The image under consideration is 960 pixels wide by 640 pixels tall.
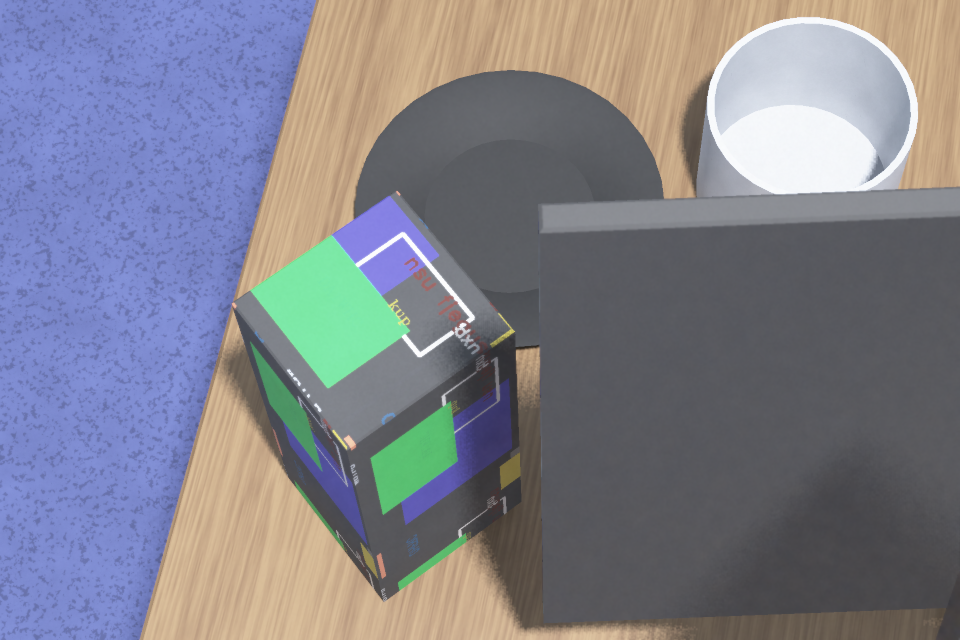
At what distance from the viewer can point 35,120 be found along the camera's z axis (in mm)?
1838

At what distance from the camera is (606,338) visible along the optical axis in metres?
0.598

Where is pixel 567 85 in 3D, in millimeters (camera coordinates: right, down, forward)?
(41, -109, 1024)

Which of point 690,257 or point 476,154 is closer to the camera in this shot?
point 690,257

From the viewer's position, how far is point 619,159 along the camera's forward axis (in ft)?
3.318

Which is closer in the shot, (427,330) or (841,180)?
(427,330)

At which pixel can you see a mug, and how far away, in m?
(806,113), 1.027 m

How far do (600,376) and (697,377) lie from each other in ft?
0.091

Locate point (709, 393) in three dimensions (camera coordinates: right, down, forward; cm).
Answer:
(6.6, 2.1, 63.7)

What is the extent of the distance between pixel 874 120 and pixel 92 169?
3.138 ft

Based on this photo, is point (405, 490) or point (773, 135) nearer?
point (405, 490)

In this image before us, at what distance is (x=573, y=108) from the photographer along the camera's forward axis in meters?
1.022

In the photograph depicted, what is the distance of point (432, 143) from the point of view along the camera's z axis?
101.9cm

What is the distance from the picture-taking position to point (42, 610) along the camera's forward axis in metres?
1.668

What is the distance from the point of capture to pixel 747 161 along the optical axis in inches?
40.06

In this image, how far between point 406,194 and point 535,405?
4.60 inches

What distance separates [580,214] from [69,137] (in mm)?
1350

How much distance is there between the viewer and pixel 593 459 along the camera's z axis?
685mm
